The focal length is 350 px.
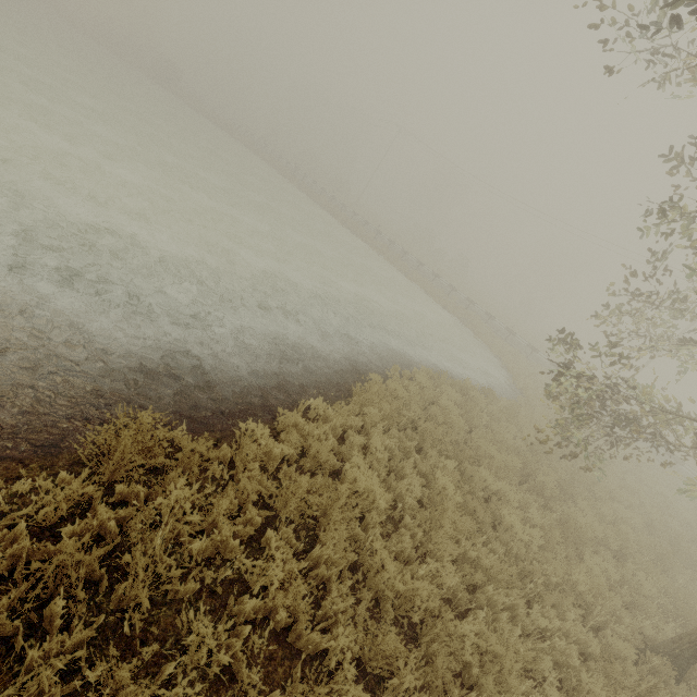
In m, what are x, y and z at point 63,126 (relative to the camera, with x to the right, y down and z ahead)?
(-11.96, -9.31, 14.63)

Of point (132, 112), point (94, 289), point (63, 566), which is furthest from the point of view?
point (132, 112)

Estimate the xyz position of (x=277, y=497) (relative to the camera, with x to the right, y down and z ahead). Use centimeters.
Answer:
(-103, 214, 503)

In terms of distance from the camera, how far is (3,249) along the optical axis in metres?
6.36

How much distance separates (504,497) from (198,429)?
21.5ft

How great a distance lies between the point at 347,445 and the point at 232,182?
22.5 m

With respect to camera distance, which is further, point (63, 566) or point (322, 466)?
point (322, 466)

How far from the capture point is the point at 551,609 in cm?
567

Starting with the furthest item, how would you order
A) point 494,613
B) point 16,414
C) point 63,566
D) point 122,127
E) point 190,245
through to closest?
point 122,127
point 190,245
point 494,613
point 16,414
point 63,566

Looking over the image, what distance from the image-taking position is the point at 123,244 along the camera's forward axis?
891 cm

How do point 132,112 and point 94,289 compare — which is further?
point 132,112

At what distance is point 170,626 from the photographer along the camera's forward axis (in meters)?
3.27

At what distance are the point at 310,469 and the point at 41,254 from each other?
6.71 metres

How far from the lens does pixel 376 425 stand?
757cm

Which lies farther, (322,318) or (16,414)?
(322,318)

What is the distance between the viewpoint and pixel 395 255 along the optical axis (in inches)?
1192

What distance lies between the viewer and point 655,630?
696 centimetres

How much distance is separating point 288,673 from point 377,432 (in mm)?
3896

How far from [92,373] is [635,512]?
14924 millimetres

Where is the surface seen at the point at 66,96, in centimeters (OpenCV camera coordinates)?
(-1520, -1361, 1881)

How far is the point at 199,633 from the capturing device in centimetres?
310

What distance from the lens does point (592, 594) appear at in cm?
635
